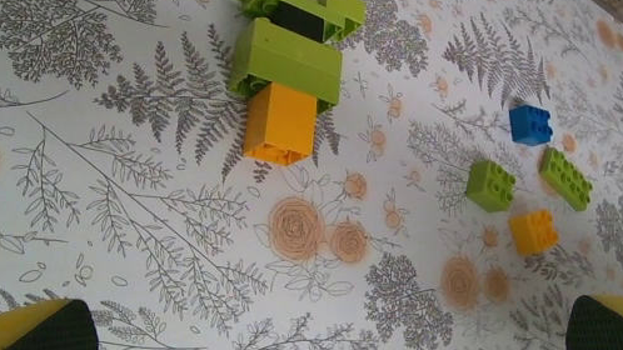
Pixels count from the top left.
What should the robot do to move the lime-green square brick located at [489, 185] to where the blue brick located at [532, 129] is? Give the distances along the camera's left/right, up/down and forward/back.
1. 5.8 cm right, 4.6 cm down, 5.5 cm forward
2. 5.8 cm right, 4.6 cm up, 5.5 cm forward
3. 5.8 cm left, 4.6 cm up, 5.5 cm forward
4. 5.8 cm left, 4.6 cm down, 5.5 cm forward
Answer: 2.
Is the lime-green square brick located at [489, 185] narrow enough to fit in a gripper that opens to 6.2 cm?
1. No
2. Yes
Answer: 2.
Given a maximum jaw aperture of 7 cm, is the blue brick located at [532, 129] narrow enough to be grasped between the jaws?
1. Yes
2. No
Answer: 1.
